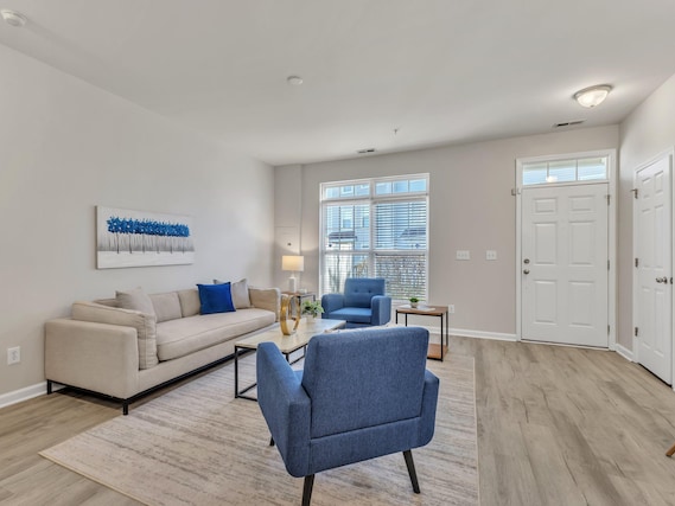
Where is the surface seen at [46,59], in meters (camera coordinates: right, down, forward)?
(-2.31, -1.53, 2.60)

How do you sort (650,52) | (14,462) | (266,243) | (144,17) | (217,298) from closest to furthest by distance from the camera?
(14,462) → (144,17) → (650,52) → (217,298) → (266,243)

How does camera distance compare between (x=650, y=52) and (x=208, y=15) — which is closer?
(x=208, y=15)

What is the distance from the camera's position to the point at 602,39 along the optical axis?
2.52 meters

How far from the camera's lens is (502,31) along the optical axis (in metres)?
2.39

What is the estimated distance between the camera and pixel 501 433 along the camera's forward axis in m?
2.23

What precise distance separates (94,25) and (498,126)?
404 centimetres

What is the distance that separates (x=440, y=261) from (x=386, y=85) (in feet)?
8.65

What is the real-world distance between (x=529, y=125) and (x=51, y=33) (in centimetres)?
464

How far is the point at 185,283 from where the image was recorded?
4.04 m

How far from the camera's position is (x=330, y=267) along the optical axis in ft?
18.6

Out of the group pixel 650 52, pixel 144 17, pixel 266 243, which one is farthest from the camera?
pixel 266 243

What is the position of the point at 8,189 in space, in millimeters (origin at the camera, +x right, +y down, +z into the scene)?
(-2470, -481, 2442)

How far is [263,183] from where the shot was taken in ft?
18.4

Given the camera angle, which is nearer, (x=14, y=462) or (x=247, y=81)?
(x=14, y=462)

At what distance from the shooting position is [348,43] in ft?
8.10

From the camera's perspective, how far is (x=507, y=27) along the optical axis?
7.72 ft

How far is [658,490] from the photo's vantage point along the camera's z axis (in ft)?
5.66

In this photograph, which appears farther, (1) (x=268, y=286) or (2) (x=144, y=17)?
(1) (x=268, y=286)

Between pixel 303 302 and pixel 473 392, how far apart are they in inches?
64.1

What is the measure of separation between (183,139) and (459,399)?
13.0 ft

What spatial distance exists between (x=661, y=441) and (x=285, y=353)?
242cm

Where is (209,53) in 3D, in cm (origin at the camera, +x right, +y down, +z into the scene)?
(-98, -152, 255)
